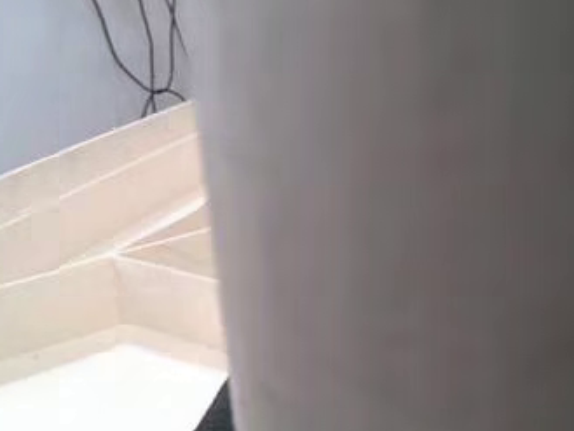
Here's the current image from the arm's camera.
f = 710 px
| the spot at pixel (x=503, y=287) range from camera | 0.045 m. |
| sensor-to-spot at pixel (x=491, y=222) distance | 0.044 m. |
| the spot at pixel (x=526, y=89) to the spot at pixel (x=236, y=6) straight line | 0.021 m. |
